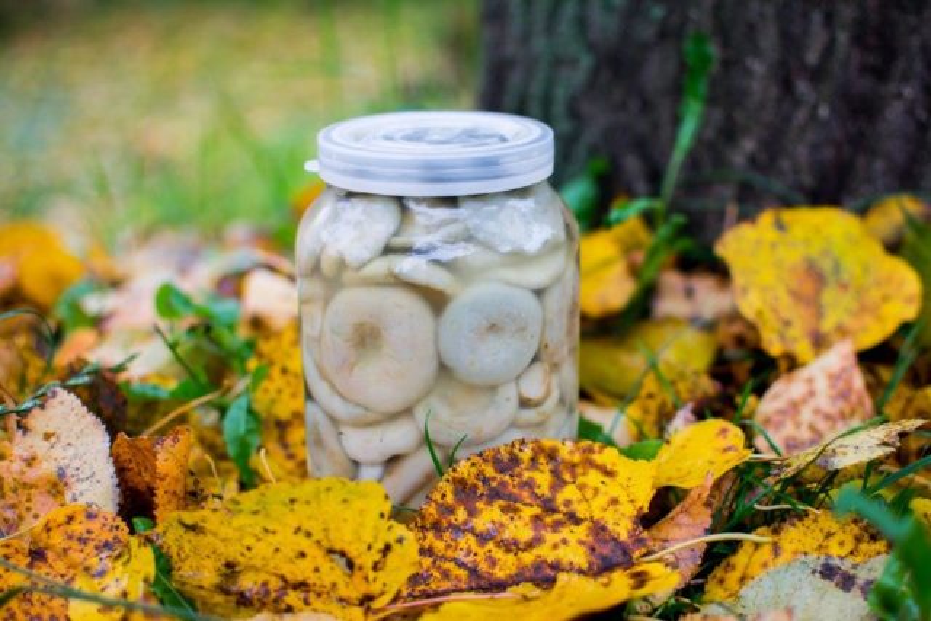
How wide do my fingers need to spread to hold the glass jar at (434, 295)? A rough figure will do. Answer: 0.11 m
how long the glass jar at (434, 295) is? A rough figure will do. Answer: 0.15 m
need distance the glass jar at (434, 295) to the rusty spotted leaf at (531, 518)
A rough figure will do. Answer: 0.09 m
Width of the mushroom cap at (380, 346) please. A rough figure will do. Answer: 0.05 m
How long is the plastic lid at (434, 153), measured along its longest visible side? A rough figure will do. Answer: 0.09 m
